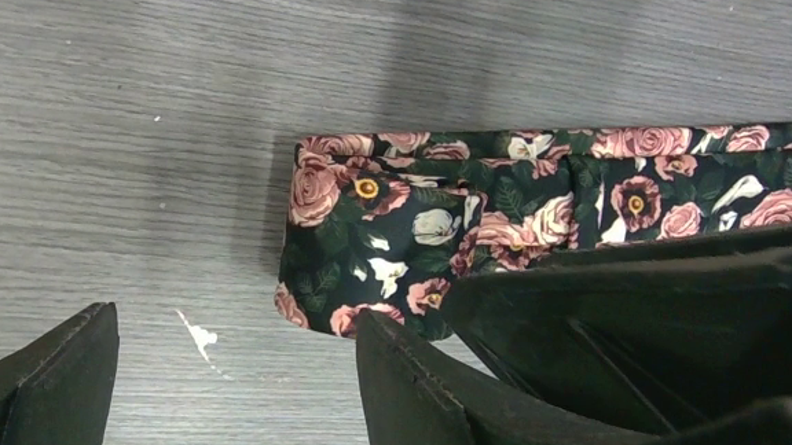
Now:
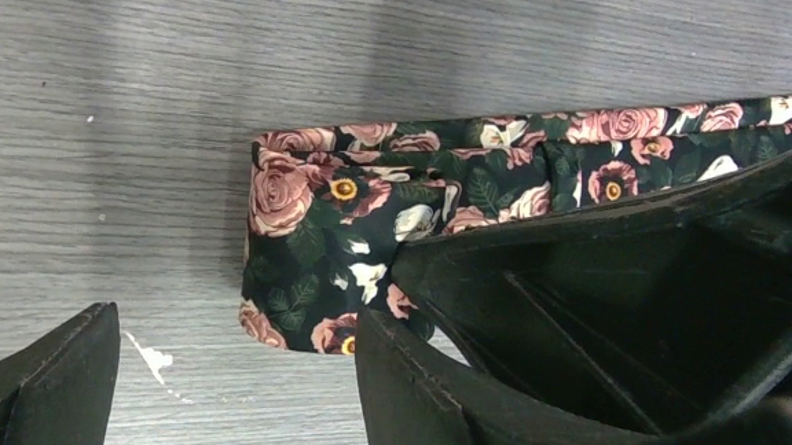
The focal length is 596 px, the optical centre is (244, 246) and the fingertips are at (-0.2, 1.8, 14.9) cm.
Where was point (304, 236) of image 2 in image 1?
[330, 228]
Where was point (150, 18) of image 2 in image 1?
[213, 33]
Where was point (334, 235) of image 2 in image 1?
[356, 229]
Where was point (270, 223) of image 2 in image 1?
[303, 214]
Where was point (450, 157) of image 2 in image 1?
[479, 166]
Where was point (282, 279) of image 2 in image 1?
[309, 265]
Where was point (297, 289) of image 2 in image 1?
[321, 274]
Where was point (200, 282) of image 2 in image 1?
[244, 268]
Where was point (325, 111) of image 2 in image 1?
[364, 120]
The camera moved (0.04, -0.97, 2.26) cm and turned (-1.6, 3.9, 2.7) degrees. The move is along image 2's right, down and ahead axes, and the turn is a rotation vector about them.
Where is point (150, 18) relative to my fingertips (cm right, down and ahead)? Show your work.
Match in image 1: (213, 33)
Lens distortion: small, but there's too little parallax to triangulate reliably
Estimated depth ≈ 17.2 cm
Right of the camera = (x − centre x) × depth / focal length = (150 − 244) × 17.2 / 596 = -2.7 cm
Down from the camera = (y − centre y) × depth / focal length = (18 − 246) × 17.2 / 596 = -6.6 cm
From the fingertips = (right, down, depth) − fingertips = (-2.7, -6.6, 17.2) − (-0.2, 1.8, 14.9) = (-2.5, -8.4, 2.3) cm
Between the fingers? no
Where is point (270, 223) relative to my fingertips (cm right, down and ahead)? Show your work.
Match in image 1: (303, 214)
Lens distortion: small
With the camera's turn undone = (303, 214) rotated by (1.6, -3.9, -2.7) degrees = (260, 196)
Disparity in y = 196 − 223 = -27 px
Pixels from centre = 196 − 246 = -50 px
Depth = (focal length × move down − pixels from centre × move ahead) / disparity = (596 × (-0.97) − (-50) × 2.26) / (-27) = (-578.12 − (-113)) / (-27) = -465.12 / (-27) = 17.2 cm
Right of the camera = (x − centre x) × depth / focal length = (270 − 244) × 17.2 / 596 = 0.8 cm
Down from the camera = (y − centre y) × depth / focal length = (223 − 246) × 17.2 / 596 = -0.7 cm
From the fingertips = (right, down, depth) − fingertips = (0.8, -0.7, 17.2) − (-0.2, 1.8, 14.9) = (1.0, -2.5, 2.3) cm
Between the fingers? no
